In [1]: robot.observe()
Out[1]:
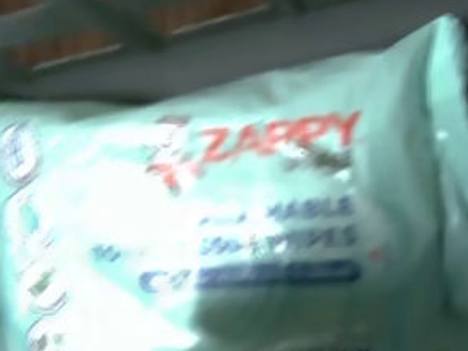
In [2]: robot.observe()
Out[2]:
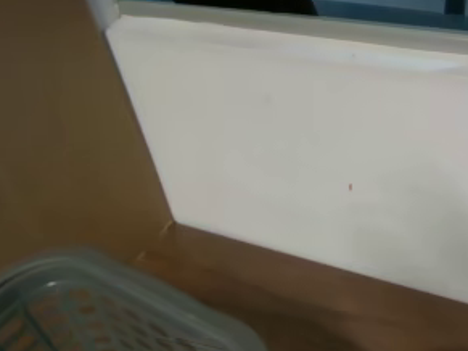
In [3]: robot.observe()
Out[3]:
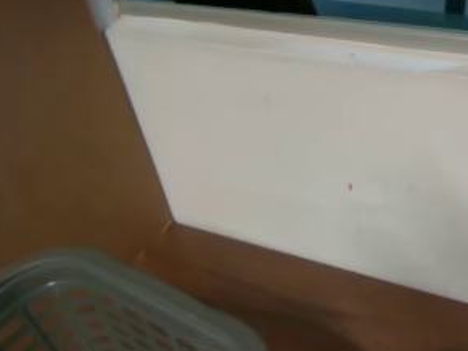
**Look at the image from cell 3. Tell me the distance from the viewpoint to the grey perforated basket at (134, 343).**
The distance between the lens and the grey perforated basket at (134, 343) is 0.552m.

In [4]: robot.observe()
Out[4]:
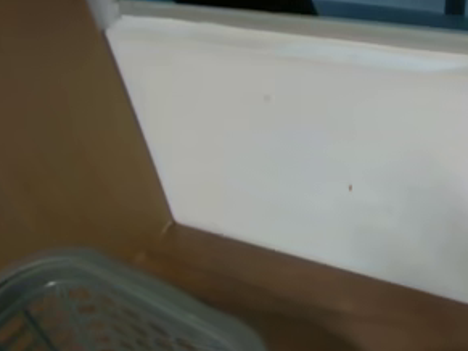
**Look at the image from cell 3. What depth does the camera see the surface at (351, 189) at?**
From the look of it, the surface at (351, 189) is 0.696m from the camera.

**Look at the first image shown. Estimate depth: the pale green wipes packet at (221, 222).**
The depth of the pale green wipes packet at (221, 222) is 0.111m.

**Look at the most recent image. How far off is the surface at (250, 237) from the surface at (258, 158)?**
The distance separating the surface at (258, 158) and the surface at (250, 237) is roughly 0.183m.

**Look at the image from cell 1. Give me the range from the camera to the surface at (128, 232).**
Measured from the camera, the surface at (128, 232) is 0.121m away.

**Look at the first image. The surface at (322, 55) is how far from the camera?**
The camera sees the surface at (322, 55) at a depth of 0.123m.

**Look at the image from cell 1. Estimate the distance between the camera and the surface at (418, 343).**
From the look of it, the surface at (418, 343) is 0.101m from the camera.

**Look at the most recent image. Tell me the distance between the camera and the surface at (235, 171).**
Seen from the camera, the surface at (235, 171) lies at a depth of 0.800m.

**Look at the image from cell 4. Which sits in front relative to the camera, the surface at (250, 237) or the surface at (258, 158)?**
Of the surface at (250, 237) and the surface at (258, 158), the camera is closer to the surface at (258, 158).

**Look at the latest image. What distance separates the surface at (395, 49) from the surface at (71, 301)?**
The actual distance between the surface at (395, 49) and the surface at (71, 301) is close to 0.419m.

